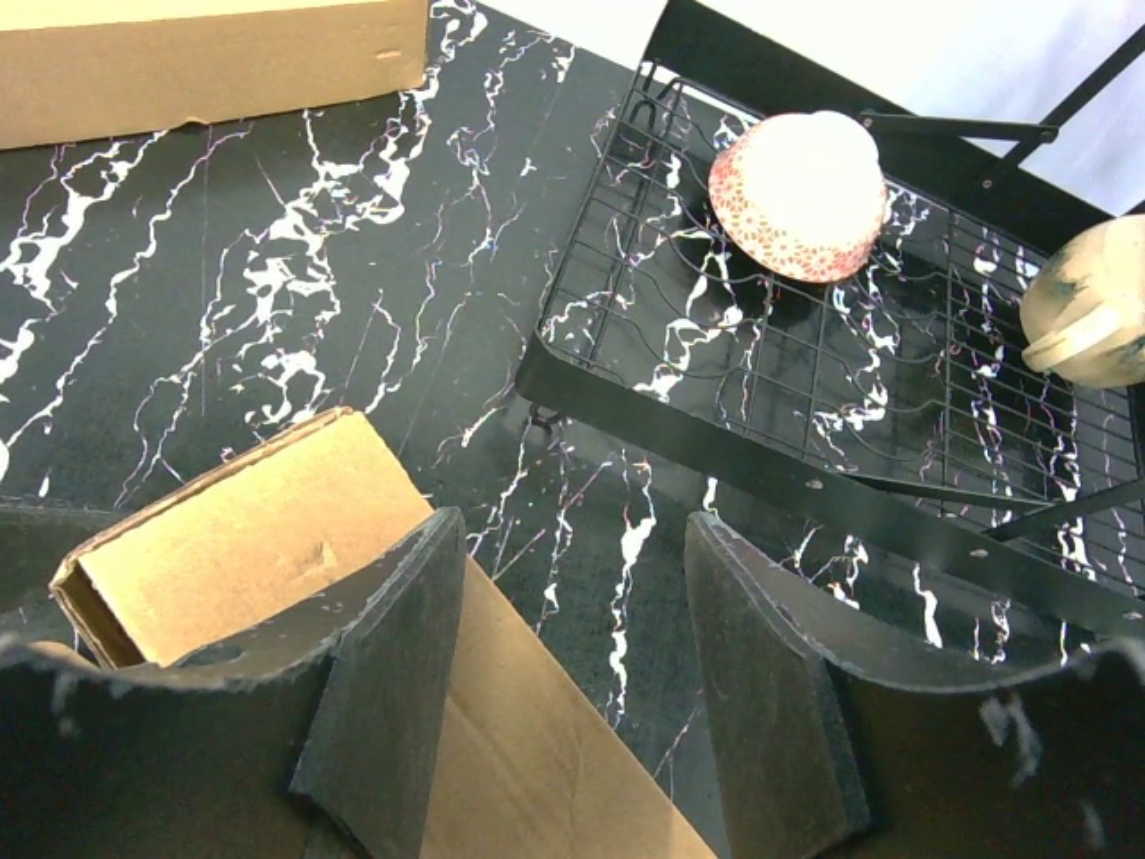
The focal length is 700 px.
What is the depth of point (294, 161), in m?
0.395
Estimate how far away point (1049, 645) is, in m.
0.406
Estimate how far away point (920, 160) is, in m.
0.473
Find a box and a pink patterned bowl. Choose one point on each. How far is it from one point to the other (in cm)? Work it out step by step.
Box: pixel (110, 67), depth: about 34.0 cm
Pink patterned bowl: pixel (797, 188), depth: about 40.5 cm
Difference in the image plane: about 35.9 cm
Depth difference = 40.5 - 34.0 = 6.5 cm
Straight-line distance = sqrt(difference in the image plane^2 + depth difference^2) = sqrt(35.9^2 + 6.5^2) = 36.5 cm
